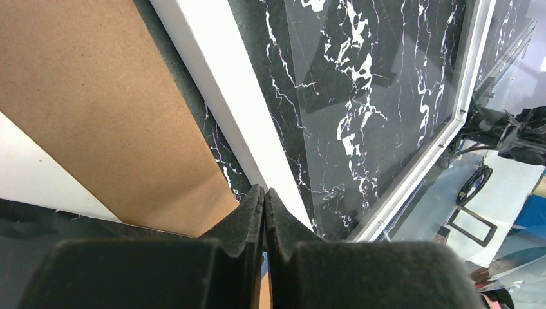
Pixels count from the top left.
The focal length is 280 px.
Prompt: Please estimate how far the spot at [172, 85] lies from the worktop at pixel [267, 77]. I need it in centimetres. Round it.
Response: Roughly 6 centimetres.

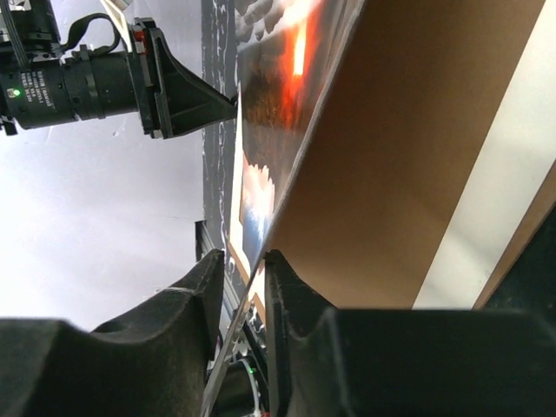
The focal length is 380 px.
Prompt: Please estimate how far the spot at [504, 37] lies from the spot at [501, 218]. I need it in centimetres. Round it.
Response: Roughly 6 centimetres.

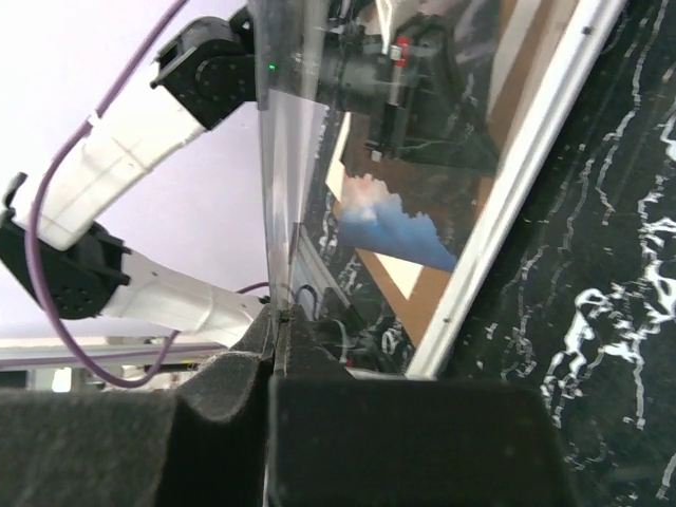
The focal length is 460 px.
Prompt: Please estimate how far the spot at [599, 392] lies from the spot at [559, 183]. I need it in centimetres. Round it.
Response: Roughly 15 centimetres.

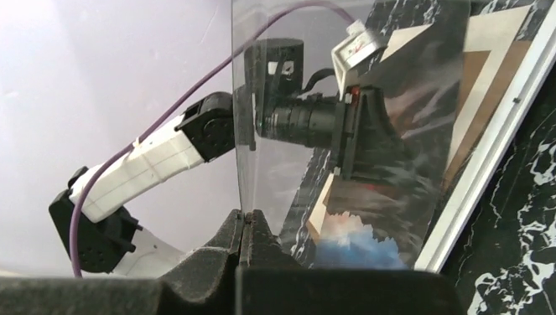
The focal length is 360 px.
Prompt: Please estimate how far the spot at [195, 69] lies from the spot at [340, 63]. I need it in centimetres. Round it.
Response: Roughly 50 centimetres.

